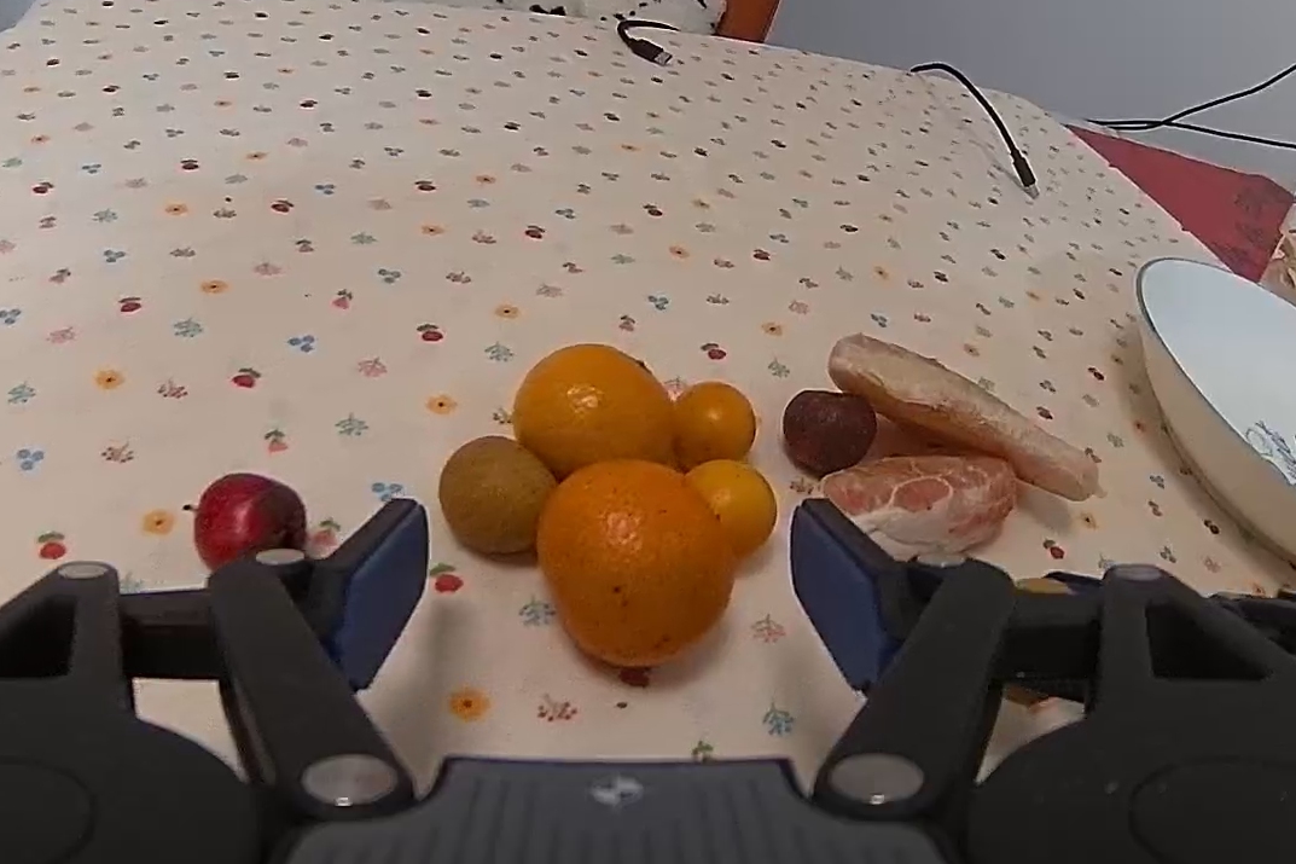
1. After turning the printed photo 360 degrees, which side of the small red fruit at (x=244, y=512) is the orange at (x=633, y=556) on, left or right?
right
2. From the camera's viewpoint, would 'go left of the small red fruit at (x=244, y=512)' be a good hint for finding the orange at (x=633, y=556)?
no
